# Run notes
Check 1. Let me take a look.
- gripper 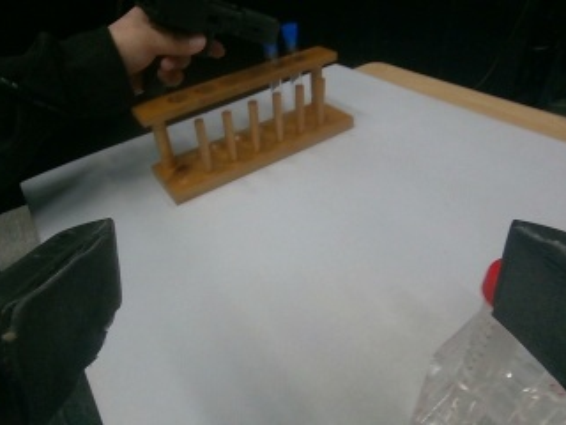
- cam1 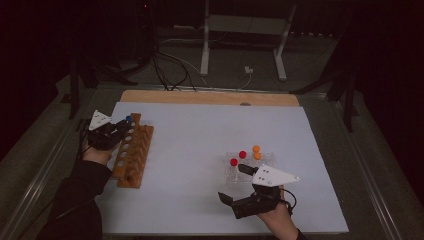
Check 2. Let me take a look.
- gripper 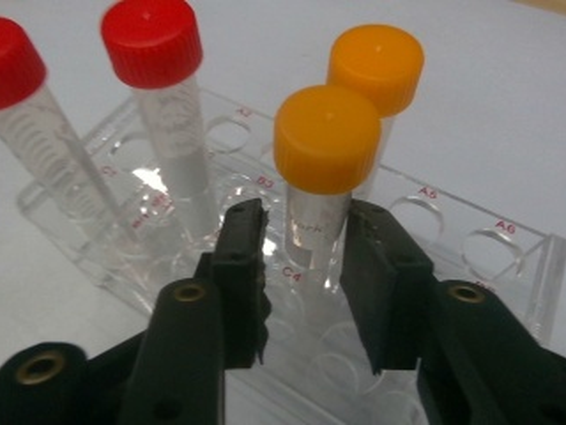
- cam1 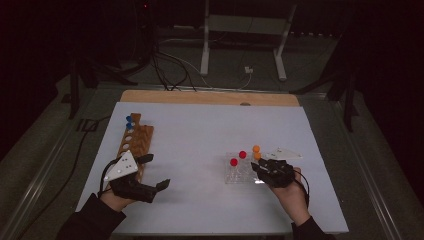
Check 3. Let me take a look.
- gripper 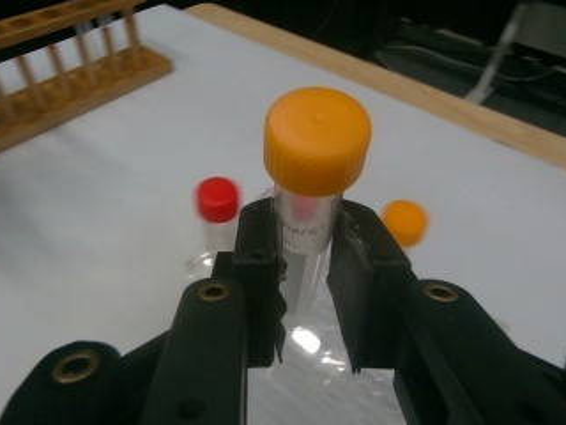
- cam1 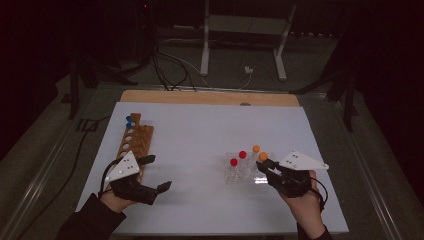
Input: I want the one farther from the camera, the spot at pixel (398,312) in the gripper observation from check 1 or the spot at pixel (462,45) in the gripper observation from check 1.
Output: The spot at pixel (462,45) in the gripper observation from check 1.
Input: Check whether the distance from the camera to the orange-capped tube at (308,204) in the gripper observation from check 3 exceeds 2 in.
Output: Yes.
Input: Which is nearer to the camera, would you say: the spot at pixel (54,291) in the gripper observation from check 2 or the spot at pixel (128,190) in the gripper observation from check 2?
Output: The spot at pixel (128,190) in the gripper observation from check 2.
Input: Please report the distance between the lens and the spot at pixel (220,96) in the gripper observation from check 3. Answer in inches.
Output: 17.7 in.
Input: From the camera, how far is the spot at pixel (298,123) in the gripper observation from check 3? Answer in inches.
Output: 2.5 in.
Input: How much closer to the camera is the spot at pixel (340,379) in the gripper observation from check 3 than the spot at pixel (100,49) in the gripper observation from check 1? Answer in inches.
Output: 4.4 in.
